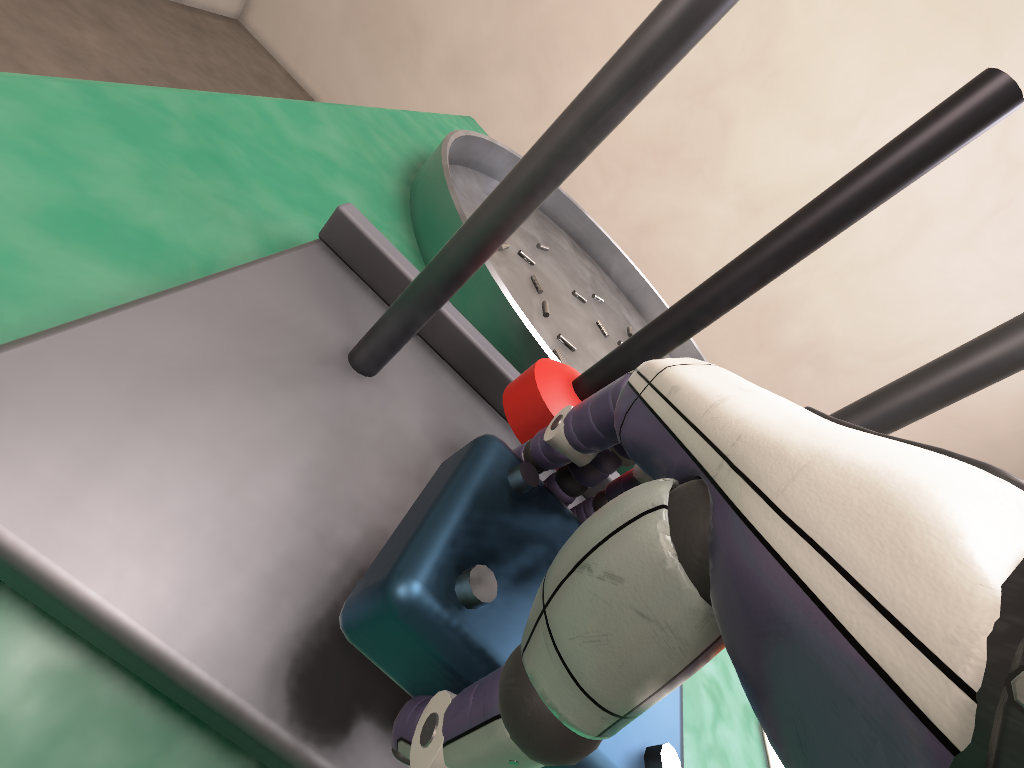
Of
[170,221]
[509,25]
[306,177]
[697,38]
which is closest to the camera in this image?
[697,38]

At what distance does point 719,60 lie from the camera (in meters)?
1.803

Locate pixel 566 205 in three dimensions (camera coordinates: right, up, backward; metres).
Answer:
(0.088, 0.289, -0.775)

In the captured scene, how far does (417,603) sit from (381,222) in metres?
0.341

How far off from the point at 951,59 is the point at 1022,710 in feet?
8.137

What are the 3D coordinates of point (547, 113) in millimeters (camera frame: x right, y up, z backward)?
(149, 1138, -2013)

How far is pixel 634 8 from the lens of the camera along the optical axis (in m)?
1.791

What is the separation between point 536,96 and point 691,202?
0.789m

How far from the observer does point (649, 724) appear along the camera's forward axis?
15.1cm

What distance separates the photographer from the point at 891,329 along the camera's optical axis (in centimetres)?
208.9

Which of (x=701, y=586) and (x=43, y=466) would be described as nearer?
(x=701, y=586)

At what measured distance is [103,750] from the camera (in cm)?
12.5

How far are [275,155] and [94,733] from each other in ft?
1.105

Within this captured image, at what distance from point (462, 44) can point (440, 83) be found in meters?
0.171

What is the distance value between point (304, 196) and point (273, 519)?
9.86 inches

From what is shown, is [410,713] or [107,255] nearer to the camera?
[410,713]

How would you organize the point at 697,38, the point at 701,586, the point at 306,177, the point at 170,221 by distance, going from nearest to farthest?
the point at 701,586
the point at 697,38
the point at 170,221
the point at 306,177

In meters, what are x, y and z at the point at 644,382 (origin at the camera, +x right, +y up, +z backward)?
(0.033, 0.000, -0.118)

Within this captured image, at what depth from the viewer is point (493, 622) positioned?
13.0cm

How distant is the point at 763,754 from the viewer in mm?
339

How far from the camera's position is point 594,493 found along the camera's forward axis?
1.068 feet

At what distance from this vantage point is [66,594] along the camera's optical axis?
12.4 cm

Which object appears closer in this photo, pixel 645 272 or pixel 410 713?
pixel 410 713
